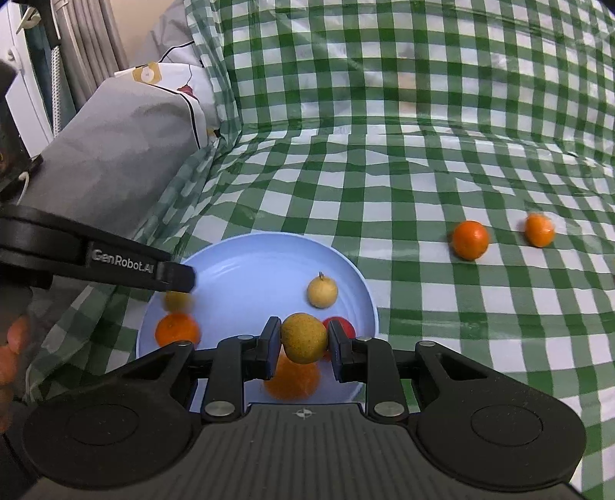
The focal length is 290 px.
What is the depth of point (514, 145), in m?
0.353
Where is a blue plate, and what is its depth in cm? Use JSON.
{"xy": [255, 276], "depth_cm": 26.2}
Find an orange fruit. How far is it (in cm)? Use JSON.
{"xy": [471, 237], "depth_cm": 23.8}
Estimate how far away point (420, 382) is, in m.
0.080
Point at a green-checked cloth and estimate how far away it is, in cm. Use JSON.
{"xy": [394, 122], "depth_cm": 45.5}
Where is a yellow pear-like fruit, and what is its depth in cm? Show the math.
Pixel: (304, 334)
Edge pixels: (304, 312), (304, 364)
Size in the image = 364 - 312 = 52 px
True size ≈ 2.4 cm
Depth = focal length × true size / size in the image = 290 × 2.4 / 52 = 13.4 cm
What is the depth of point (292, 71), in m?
0.447
